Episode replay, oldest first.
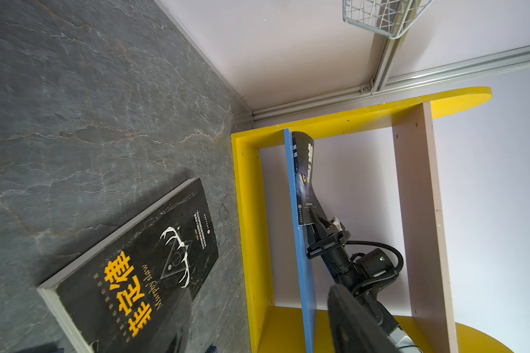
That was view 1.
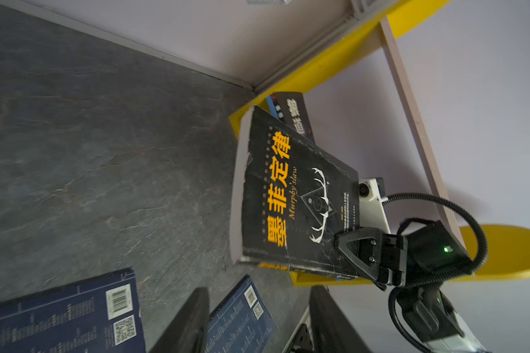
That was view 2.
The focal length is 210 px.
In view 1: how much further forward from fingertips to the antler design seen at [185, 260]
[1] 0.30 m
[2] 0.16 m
[2]
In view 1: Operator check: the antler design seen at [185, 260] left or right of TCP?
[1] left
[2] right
[1]
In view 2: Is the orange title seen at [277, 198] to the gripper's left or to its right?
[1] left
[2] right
[2]
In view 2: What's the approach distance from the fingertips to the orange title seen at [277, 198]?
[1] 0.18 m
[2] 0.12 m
[2]
